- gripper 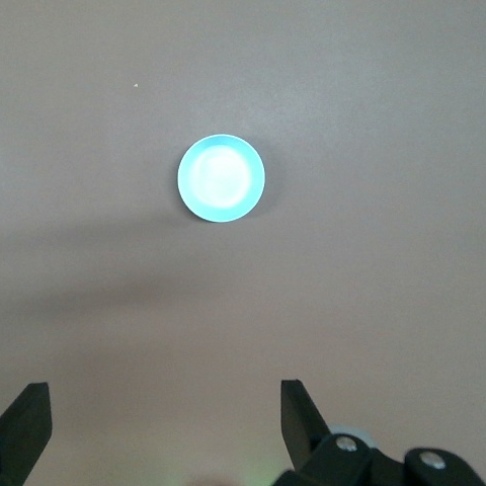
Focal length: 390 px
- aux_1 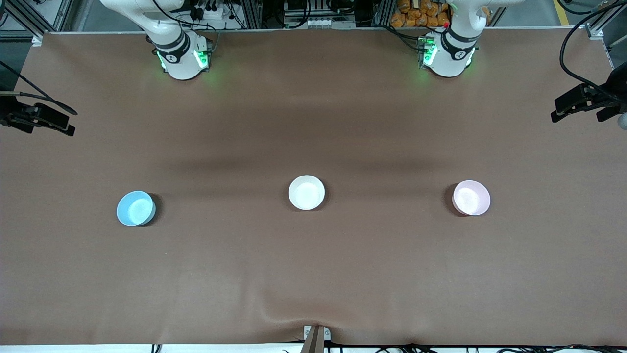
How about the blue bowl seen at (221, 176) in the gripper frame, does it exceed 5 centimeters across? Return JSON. {"value": true}
